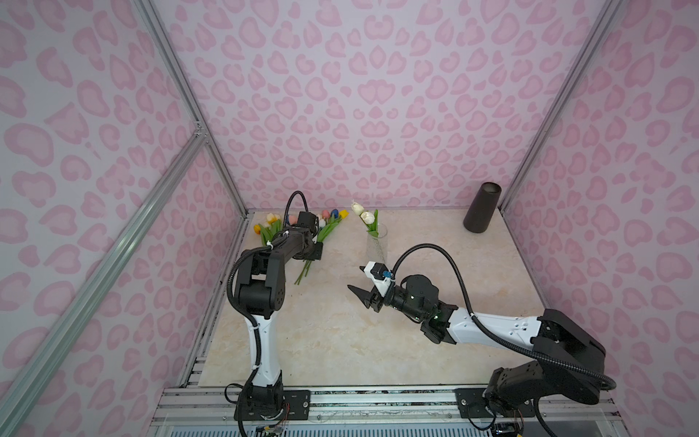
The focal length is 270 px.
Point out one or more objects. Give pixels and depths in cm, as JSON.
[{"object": "diagonal aluminium frame bar", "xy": [162, 184], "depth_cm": 74.6}, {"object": "black tapered vase", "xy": [479, 215], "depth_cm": 110.0}, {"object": "yellow tulip", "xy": [342, 215], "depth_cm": 117.6}]
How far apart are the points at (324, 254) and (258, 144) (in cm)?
48.1
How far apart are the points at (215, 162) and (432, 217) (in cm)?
90.5
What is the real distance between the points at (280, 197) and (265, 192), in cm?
6.4
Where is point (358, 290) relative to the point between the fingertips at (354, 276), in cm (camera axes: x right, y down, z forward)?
1.0, 2.7, -5.1
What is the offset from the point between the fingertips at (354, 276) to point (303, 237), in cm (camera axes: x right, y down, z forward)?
-14.5, -10.6, 2.9
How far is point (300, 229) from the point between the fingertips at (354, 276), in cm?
20.4
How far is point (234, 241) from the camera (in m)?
1.172
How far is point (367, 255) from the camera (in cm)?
97.8
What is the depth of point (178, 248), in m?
0.852
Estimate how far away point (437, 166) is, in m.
1.099
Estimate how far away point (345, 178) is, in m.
1.141
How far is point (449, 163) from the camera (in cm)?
109.6
